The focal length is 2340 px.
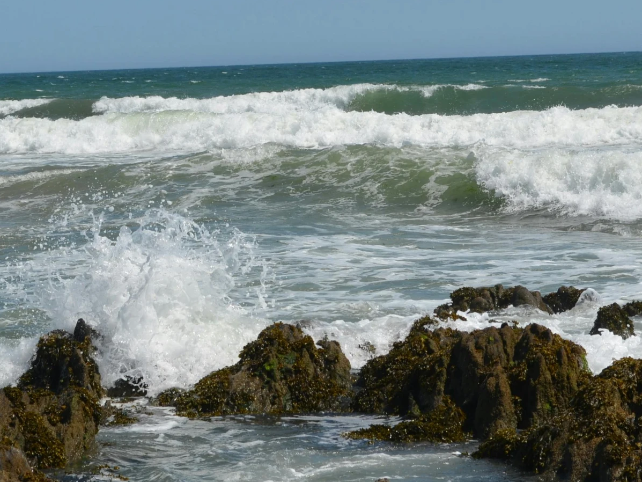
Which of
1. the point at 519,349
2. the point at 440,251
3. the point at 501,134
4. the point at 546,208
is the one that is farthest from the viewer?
the point at 501,134

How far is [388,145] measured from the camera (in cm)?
6388

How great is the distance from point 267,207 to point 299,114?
31662 mm

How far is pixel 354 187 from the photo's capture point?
1817 inches

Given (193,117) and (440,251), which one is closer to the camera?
(440,251)

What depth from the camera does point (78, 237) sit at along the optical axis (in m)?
36.5

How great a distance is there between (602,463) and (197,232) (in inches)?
827

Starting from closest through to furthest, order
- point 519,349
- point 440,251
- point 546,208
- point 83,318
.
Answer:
point 519,349 < point 83,318 < point 440,251 < point 546,208

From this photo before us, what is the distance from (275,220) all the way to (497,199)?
5005 mm

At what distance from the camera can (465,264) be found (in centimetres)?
2925

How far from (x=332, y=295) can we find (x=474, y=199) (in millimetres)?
17811

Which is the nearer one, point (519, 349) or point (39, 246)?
point (519, 349)

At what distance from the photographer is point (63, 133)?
7450 centimetres

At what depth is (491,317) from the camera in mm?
21721

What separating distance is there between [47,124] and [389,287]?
50.7 m

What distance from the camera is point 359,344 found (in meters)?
20.3

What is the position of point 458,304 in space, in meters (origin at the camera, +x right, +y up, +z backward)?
(1.30, -0.60, -22.25)

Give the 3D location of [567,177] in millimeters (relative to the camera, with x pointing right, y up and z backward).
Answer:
(4503, 1161, -42725)

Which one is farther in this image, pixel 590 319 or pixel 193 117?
pixel 193 117

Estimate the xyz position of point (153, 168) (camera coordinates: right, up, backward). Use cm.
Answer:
(-383, 166, -5336)

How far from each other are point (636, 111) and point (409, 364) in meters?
51.4

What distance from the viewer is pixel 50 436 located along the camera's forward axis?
585 inches

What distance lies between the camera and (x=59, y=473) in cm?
1457
